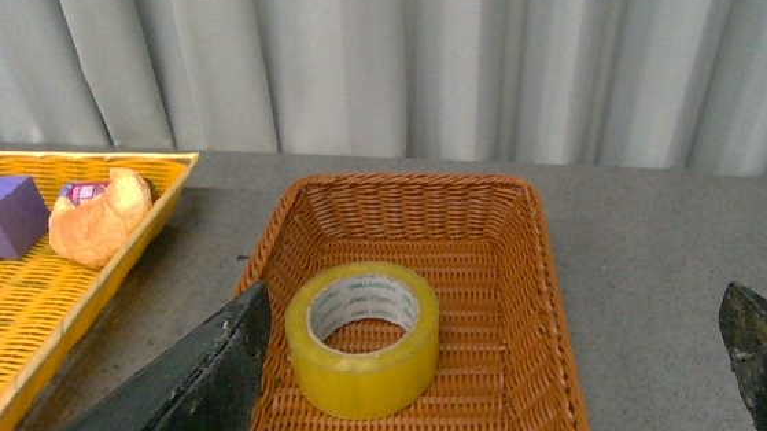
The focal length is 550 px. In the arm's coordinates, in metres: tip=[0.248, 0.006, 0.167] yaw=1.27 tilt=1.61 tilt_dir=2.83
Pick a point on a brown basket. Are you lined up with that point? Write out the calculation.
Brown basket: at (498, 427)
Going straight down, the gripper lands: below the image
Gap right in the image ~ 0.029 m
Gap up in the image ~ 0.173 m
Image right, in the arm's axes = (cos(yaw), sin(yaw)) = (cos(1.27), sin(1.27)) = (0.296, 0.955)
Image up, in the arm's axes = (-sin(yaw), cos(yaw)) = (-0.955, 0.296)
Move = gap right * image right + gap up * image up = 0.029 * (0.296, 0.955) + 0.173 * (-0.955, 0.296) = (-0.157, 0.079) m
Goal = tip + move = (0.248, 0.006) + (-0.157, 0.079) = (0.091, 0.085) m
Distance to move = sqrt((-0.157)**2 + 0.079**2) = 0.176 m
Lined up (within 0.02 m)? 0.176 >= 0.02, so no
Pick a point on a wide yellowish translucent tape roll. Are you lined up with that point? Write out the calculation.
Wide yellowish translucent tape roll: at (364, 386)
Going straight down, the gripper lands: below the image
Gap right in the image ~ -0.061 m
Gap up in the image ~ 0.173 m
Image right, in the arm's axes = (cos(yaw), sin(yaw)) = (cos(1.27), sin(1.27)) = (0.296, 0.955)
Image up, in the arm's axes = (-sin(yaw), cos(yaw)) = (-0.955, 0.296)
Move = gap right * image right + gap up * image up = -0.061 * (0.296, 0.955) + 0.173 * (-0.955, 0.296) = (-0.183, -0.007) m
Goal = tip + move = (0.248, 0.006) + (-0.183, -0.007) = (0.065, -0.001) m
Distance to move = sqrt((-0.183)**2 + (-0.007)**2) = 0.183 m
Lined up (within 0.02 m)? 0.183 >= 0.02, so no
